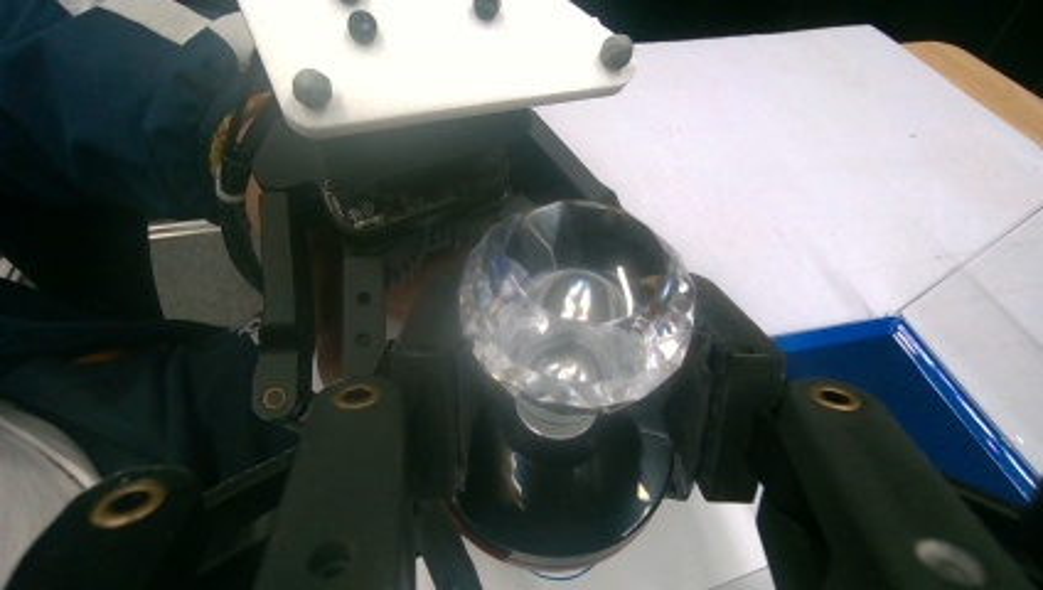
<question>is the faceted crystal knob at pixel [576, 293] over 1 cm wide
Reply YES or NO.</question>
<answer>YES</answer>
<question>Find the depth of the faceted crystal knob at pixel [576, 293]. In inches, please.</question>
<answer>3.0</answer>
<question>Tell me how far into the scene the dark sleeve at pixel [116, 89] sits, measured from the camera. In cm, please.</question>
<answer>21.3</answer>
